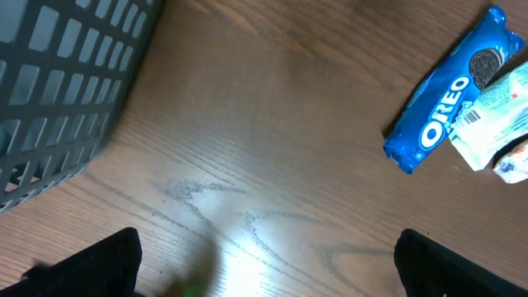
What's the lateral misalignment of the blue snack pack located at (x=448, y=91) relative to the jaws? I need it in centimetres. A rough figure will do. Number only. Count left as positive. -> -20
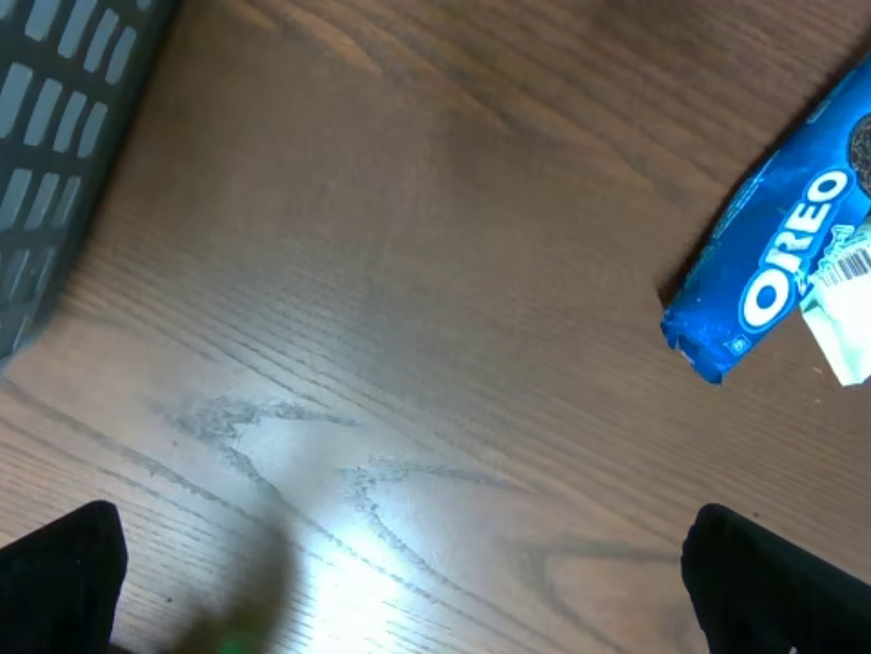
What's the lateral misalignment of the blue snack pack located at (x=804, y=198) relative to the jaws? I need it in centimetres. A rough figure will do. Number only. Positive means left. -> -20
